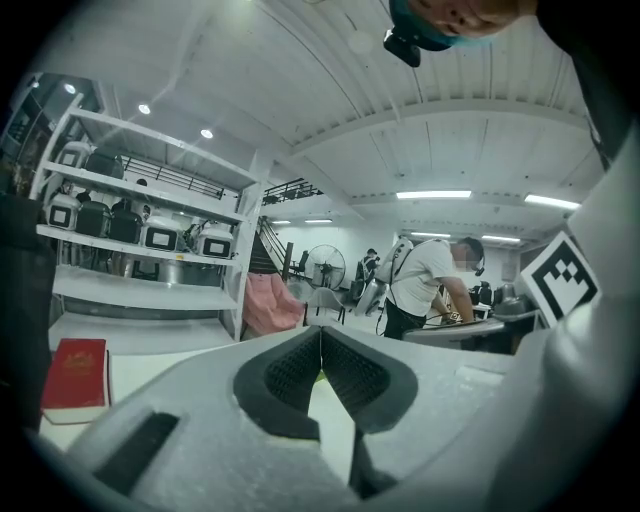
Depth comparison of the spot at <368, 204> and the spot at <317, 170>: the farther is the spot at <368, 204>.
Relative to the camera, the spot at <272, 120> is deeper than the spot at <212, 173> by 0.37 meters.
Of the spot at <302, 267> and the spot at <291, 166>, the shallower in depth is the spot at <291, 166>.
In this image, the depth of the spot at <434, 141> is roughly 1.41 meters.
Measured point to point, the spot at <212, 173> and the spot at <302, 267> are 4.70 meters apart.
